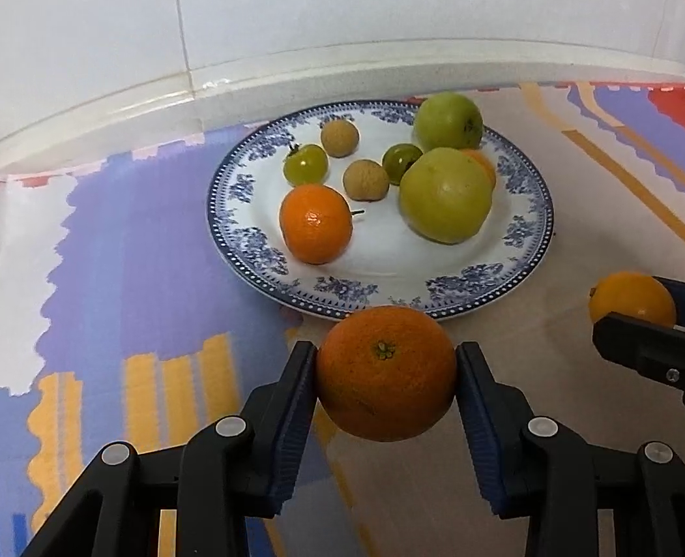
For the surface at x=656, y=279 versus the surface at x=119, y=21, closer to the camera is the surface at x=656, y=279.
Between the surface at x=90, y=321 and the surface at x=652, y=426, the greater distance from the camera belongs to the surface at x=90, y=321.
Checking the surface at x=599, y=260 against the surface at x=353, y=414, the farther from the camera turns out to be the surface at x=599, y=260.
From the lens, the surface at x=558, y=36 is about 12.9 inches away.
